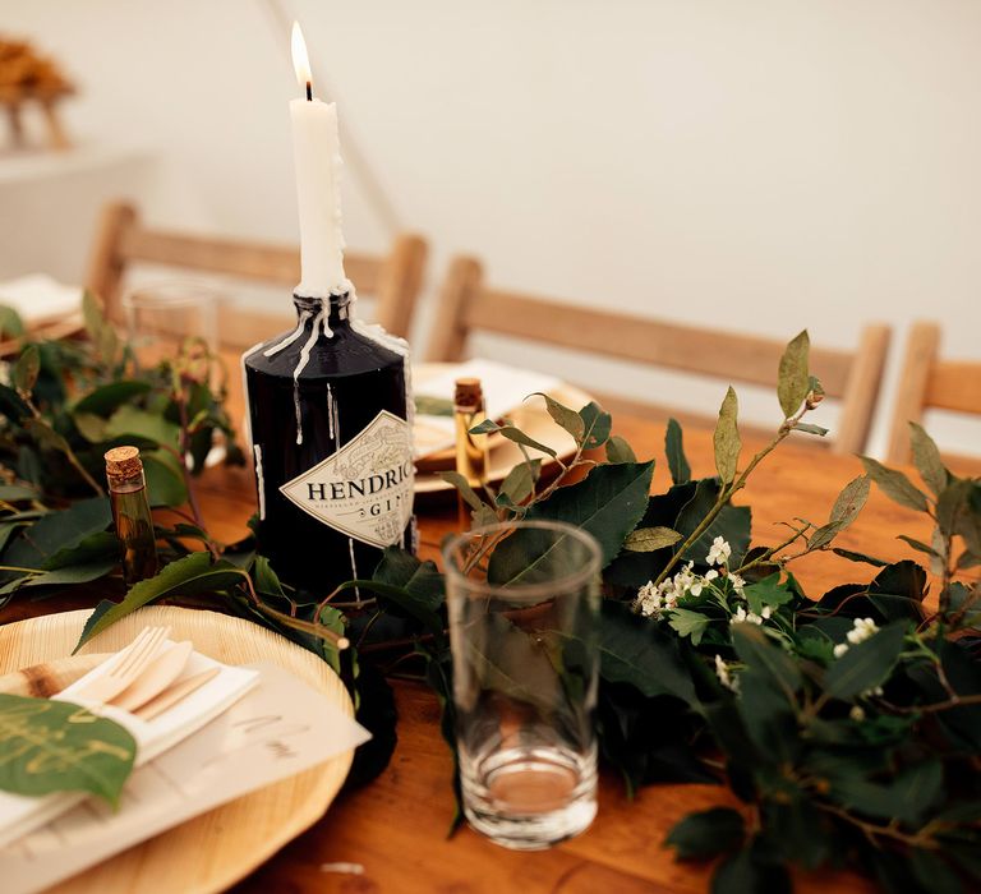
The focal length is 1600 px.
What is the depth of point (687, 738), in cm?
82.3
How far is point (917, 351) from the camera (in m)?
1.33
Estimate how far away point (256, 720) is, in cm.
81.1
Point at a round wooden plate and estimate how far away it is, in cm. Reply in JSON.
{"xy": [502, 446], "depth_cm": 115.6}
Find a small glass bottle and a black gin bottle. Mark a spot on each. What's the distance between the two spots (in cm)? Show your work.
Small glass bottle: pixel (469, 441), depth ≈ 105.7 cm
Black gin bottle: pixel (330, 445), depth ≈ 90.7 cm
Difference across the image ≈ 7.7 cm
Depth difference = 105.7 - 90.7 = 15.0 cm
Total distance = √(difference across the image² + depth difference²) = √(7.7² + 15.0²) = 16.9 cm
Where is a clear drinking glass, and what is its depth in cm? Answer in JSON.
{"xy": [525, 677], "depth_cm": 77.8}
